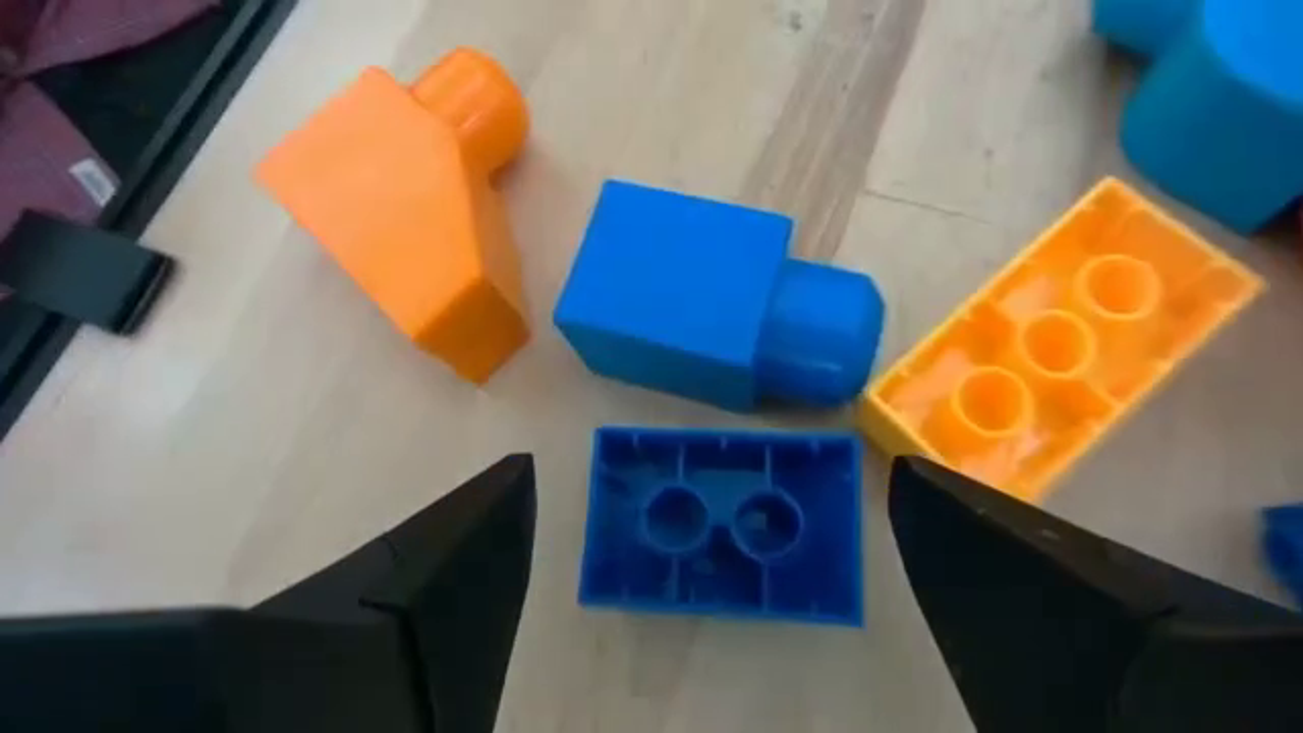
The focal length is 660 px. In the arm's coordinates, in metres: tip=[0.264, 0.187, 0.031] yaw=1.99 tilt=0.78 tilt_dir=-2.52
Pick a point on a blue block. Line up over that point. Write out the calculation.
Blue block: pixel (725, 522)
Where the gripper would land: (724, 493)
Error right in the picture ≈ 0.000 m
Error up in the picture ≈ -0.004 m
Picture right, in the arm's axes = (cos(yaw), sin(yaw)) = (cos(1.99), sin(1.99)) = (-0.407, 0.913)
Picture up, in the arm's axes = (-sin(yaw), cos(yaw)) = (-0.913, -0.407)
Move = error right · picture right + error up · picture up = 0.000 · (-0.407, 0.913) + (-0.004) · (-0.913, -0.407) = (0.004, 0.002) m
Goal = tip + move = (0.264, 0.187) + (0.004, 0.002) = (0.268, 0.189) m
Length of the move = √(0.004² + 0.002²) = 0.004 m
Lined up before the move (within 0.02 m)? 0.004 < 0.02, so yes
